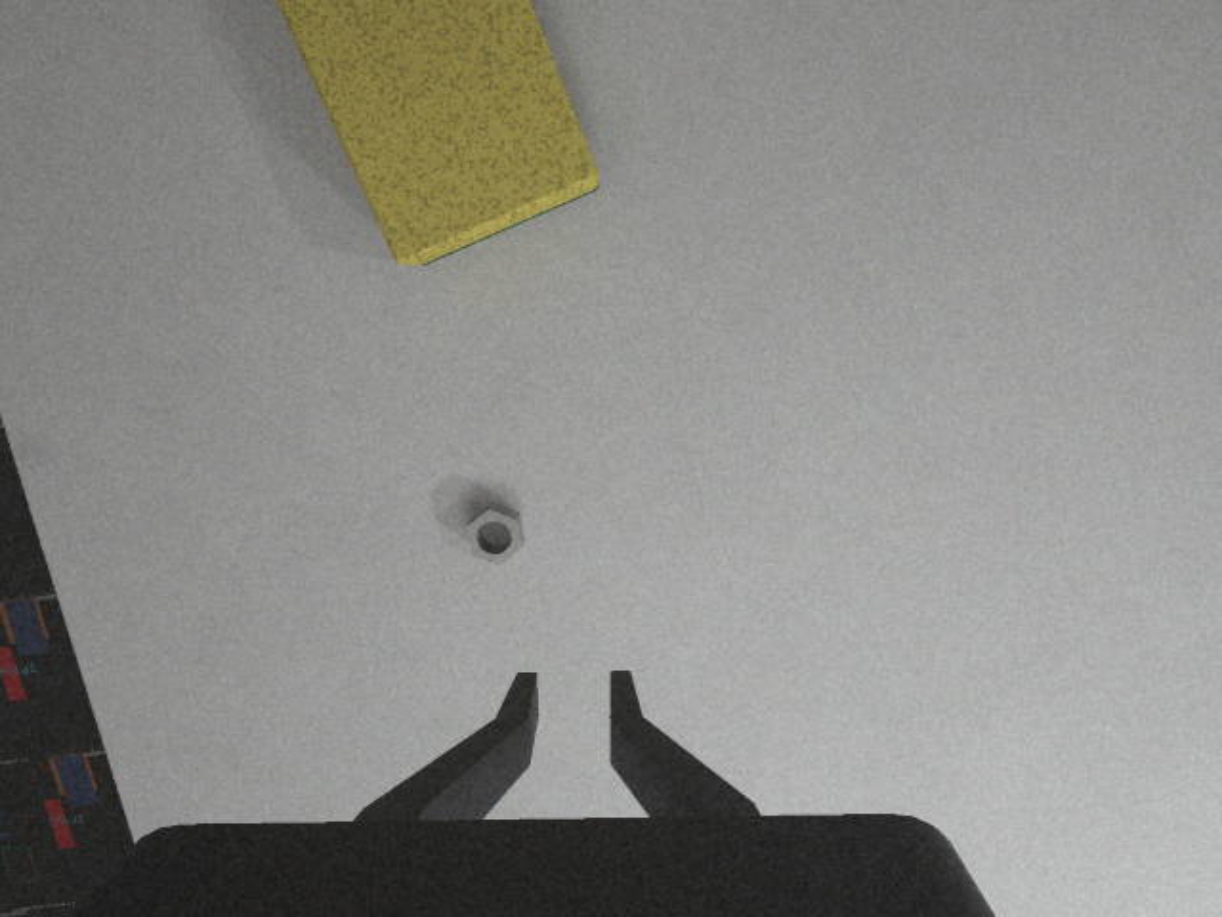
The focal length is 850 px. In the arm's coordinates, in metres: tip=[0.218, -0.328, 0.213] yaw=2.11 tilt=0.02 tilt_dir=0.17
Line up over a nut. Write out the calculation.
Nut: pixel (489, 549)
Going straight down, the gripper lands at: (595, 503)
Error right in the picture ≈ -0.040 m
Error up in the picture ≈ -0.016 m
Picture right, in the arm's axes = (cos(yaw), sin(yaw)) = (cos(2.11), sin(2.11)) = (-0.513, 0.858)
Picture up, in the arm's axes = (-sin(yaw), cos(yaw)) = (-0.858, -0.513)
Move = error right · picture right + error up · picture up = -0.040 · (-0.513, 0.858) + (-0.016) · (-0.858, -0.513) = (0.034, -0.026) m
Target = tip + move = (0.218, -0.328) + (0.034, -0.026) = (0.252, -0.354) m
Distance to move = √(0.034² + (-0.026)²) = 0.043 m
Lined up before the move (within 0.02 m)? 0.043 ≥ 0.02, so no
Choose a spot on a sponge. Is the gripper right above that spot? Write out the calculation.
Sponge: pixel (443, 115)
Going straight down, the gripper lands at: (595, 503)
Error right in the picture ≈ -0.043 m
Error up in the picture ≈ 0.135 m
Picture right, in the arm's axes = (cos(yaw), sin(yaw)) = (cos(2.11), sin(2.11)) = (-0.513, 0.858)
Picture up, in the arm's axes = (-sin(yaw), cos(yaw)) = (-0.858, -0.513)
Move = error right · picture right + error up · picture up = -0.043 · (-0.513, 0.858) + 0.135 · (-0.858, -0.513) = (-0.094, -0.106) m
Target = tip + move = (0.218, -0.328) + (-0.094, -0.106) = (0.124, -0.434) m
Distance to move = √((-0.094)² + (-0.106)²) = 0.142 m
Lined up (within 0.02 m)? 0.142 ≥ 0.02, so no
